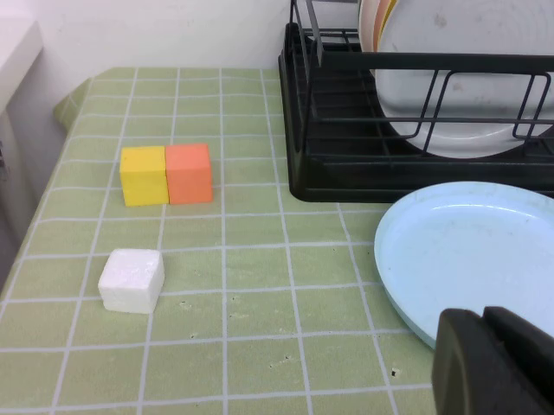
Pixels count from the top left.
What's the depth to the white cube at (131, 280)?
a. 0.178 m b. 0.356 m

b

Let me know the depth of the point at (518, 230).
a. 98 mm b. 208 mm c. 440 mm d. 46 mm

c

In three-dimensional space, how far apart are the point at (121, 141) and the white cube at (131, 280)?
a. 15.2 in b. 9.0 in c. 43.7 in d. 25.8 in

b

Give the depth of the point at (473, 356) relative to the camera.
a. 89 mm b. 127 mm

a

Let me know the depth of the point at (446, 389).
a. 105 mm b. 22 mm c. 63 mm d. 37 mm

a

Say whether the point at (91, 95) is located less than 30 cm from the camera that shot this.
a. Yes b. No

b

